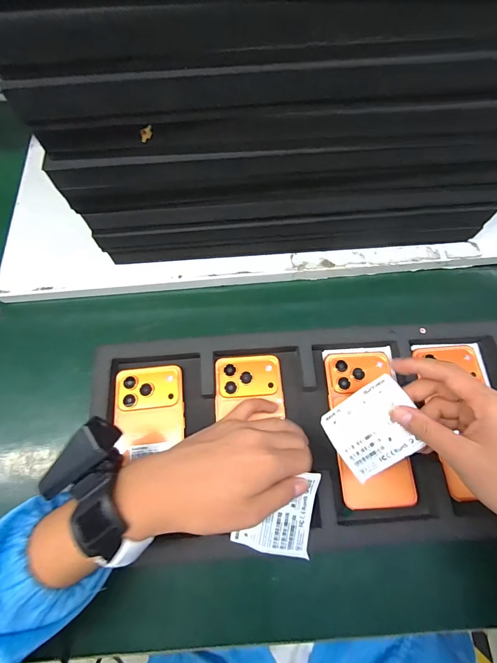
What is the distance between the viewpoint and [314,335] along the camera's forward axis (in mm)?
369

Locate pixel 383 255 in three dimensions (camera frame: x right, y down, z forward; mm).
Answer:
(183, -102, 424)

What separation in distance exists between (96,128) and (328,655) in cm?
57.3

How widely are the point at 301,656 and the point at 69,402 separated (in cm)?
39.3

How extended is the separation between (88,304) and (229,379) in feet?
0.708

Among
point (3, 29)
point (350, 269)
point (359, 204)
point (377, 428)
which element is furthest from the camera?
point (350, 269)

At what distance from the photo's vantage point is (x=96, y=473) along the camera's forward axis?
0.246m

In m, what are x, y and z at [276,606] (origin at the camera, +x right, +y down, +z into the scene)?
(0.028, 0.273, 0.311)

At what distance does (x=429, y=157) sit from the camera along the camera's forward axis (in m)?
0.313

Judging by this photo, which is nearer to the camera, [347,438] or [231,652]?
[347,438]

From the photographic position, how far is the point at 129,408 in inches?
13.85

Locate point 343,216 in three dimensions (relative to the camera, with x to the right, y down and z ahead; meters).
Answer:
(0.111, -0.134, 0.368)

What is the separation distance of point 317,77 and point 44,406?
0.432 metres

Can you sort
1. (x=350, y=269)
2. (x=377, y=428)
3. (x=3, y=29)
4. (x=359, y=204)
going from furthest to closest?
(x=350, y=269) → (x=359, y=204) → (x=377, y=428) → (x=3, y=29)

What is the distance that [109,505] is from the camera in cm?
22.7

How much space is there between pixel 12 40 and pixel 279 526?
414 millimetres

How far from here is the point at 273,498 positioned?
0.851ft

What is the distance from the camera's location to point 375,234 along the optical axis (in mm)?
410

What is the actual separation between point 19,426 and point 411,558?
0.445m

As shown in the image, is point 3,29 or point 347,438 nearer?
point 3,29

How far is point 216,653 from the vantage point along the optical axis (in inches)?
14.26

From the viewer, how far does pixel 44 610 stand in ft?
0.724

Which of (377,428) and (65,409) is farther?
(65,409)
